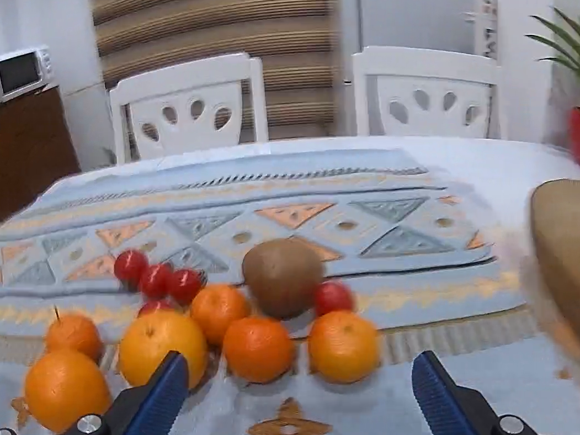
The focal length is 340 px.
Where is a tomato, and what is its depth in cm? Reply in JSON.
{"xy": [330, 297], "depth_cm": 22.0}
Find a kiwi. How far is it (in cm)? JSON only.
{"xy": [281, 269], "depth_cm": 22.3}
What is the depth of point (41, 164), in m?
1.287
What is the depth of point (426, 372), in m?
0.100
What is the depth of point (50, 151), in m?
1.346
